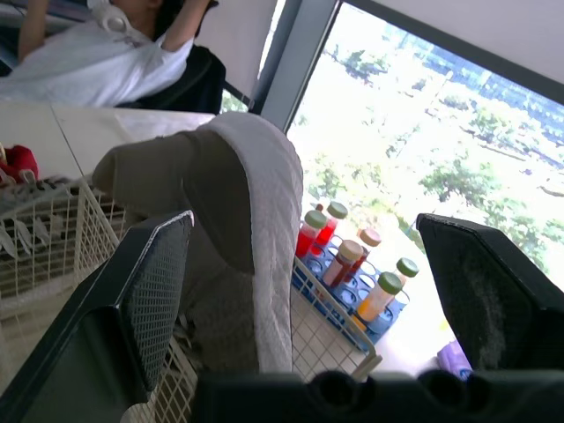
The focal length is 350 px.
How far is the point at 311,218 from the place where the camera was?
542mm

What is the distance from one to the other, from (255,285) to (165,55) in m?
1.071

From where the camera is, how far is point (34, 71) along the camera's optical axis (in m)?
0.937

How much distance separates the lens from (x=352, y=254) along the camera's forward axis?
1.698ft

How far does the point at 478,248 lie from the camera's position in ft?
0.242

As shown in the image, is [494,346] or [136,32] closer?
[494,346]

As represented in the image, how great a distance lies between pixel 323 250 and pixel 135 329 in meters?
0.529

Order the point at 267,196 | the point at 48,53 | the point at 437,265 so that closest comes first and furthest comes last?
the point at 437,265 < the point at 267,196 < the point at 48,53

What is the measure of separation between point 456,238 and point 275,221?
5.56 inches

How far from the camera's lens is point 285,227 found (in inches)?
8.69

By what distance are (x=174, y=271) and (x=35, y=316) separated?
0.370m

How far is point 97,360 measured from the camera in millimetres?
60

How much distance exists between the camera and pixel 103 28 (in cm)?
102.3

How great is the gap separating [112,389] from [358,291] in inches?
20.02

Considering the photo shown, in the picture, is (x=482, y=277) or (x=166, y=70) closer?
(x=482, y=277)

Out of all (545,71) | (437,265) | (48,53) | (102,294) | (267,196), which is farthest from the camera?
(48,53)

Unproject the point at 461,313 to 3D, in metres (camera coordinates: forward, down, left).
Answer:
(0.079, 0.024, -0.041)

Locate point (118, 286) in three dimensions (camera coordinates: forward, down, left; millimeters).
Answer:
(63, 14, 30)

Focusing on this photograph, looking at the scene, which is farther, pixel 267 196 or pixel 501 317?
pixel 267 196

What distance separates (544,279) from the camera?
6.4 cm

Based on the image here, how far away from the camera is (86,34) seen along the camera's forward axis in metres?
1.003

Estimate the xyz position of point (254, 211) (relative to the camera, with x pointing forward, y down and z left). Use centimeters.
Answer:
(20.9, 0.2, 1.7)

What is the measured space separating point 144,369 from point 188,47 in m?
1.195
